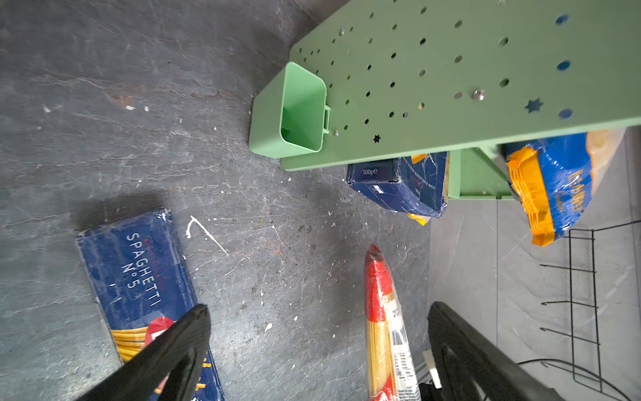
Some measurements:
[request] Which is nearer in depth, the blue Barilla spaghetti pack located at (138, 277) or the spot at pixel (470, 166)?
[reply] The blue Barilla spaghetti pack located at (138, 277).
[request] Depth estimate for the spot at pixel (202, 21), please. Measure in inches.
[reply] Around 11.4 in.
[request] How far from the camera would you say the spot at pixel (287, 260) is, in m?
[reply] Around 0.367 m.
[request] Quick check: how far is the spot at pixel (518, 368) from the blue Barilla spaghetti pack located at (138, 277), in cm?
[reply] Around 27.5 cm.
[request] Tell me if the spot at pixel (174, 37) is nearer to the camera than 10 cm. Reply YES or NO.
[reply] NO.
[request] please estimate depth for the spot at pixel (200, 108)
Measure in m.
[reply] Around 0.286 m.
